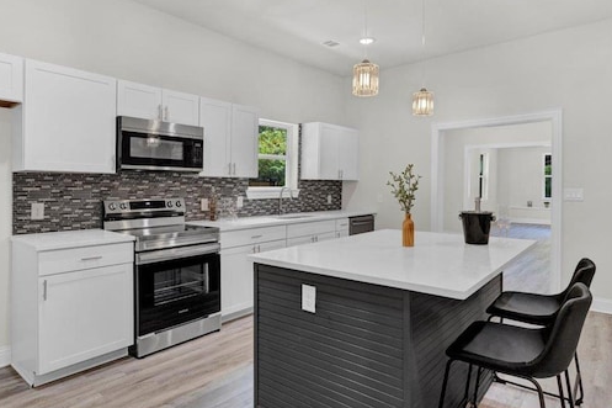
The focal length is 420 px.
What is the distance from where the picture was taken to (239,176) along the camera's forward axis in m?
4.37

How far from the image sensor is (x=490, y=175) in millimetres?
12343

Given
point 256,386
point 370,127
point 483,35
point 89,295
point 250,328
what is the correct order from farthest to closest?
point 370,127 → point 483,35 → point 250,328 → point 89,295 → point 256,386

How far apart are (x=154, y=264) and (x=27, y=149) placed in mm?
1178

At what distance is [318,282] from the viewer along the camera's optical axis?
2030 mm

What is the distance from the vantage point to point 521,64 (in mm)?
4739

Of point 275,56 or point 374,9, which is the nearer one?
point 374,9

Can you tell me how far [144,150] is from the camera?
3.40 meters

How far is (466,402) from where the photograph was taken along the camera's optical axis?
2.24 metres

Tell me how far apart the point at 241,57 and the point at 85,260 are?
2936 mm

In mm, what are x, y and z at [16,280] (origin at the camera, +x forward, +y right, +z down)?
(2955, -2064, 542)

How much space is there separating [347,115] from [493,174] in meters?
7.89

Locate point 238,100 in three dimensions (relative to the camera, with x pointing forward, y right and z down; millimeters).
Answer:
(4722, -780, -1191)

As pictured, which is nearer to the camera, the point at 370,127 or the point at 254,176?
the point at 254,176

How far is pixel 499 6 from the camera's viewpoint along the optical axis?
12.7ft

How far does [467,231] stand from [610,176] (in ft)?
8.43

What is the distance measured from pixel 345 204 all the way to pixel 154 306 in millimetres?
3804

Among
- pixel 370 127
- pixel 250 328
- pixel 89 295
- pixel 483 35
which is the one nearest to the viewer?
pixel 89 295

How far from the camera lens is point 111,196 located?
355cm

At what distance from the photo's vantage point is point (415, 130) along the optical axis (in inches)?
223

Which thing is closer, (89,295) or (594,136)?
(89,295)

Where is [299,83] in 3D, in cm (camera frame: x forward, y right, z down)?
(556, -9, -164)

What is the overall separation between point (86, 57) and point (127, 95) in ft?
1.65
